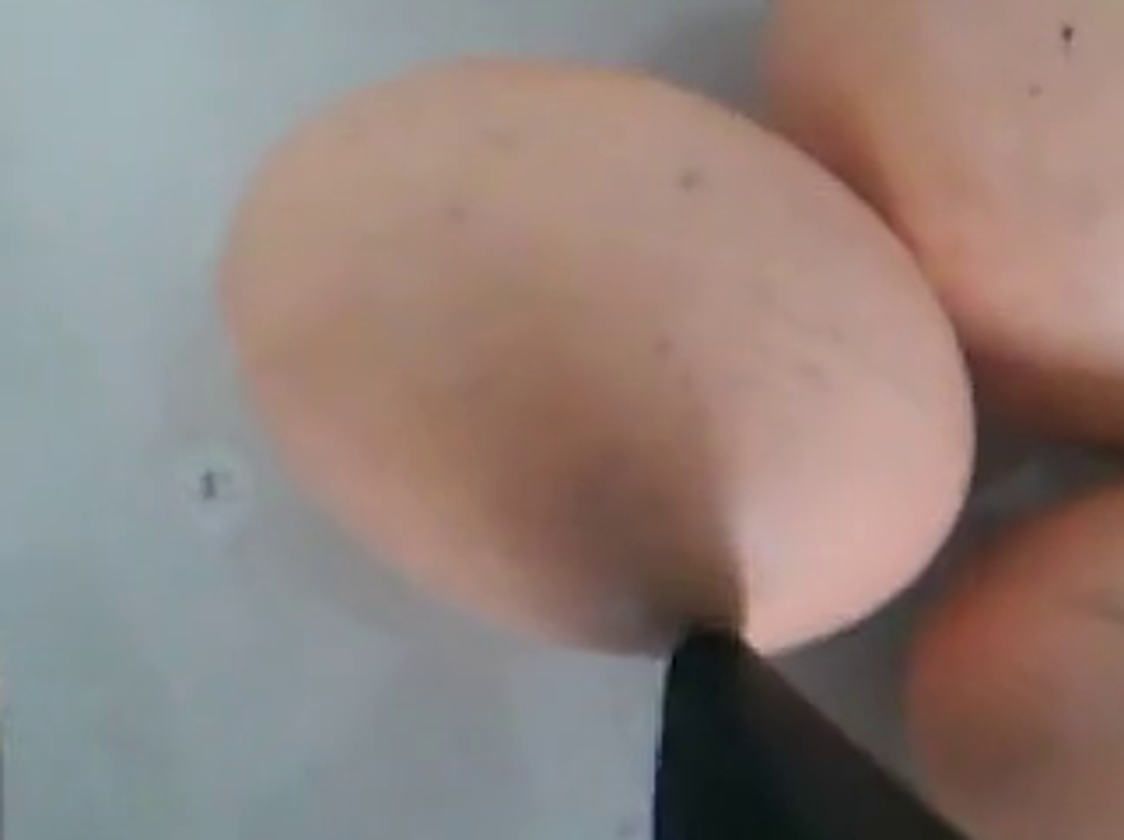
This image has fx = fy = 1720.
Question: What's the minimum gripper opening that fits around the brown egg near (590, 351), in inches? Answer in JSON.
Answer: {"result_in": 2.2}

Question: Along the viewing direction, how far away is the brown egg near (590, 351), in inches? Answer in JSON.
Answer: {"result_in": 4.6}

